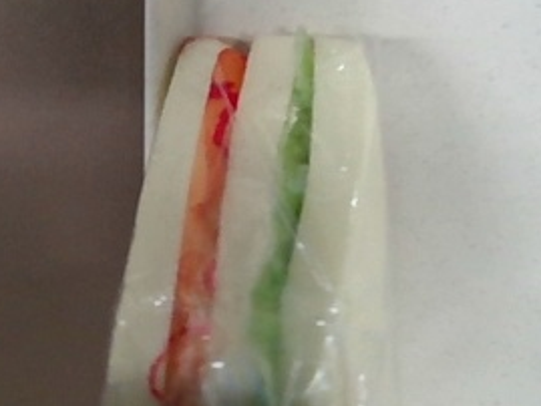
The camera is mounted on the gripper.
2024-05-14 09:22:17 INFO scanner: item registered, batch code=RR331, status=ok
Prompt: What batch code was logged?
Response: The logged batch code was RR331.

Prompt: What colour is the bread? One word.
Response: White

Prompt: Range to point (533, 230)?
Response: About 21.1cm.

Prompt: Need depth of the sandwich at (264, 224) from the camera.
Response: About 15.5cm.

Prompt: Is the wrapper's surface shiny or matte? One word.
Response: Shiny

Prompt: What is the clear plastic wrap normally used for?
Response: It is used to cover food and keep it fresh.

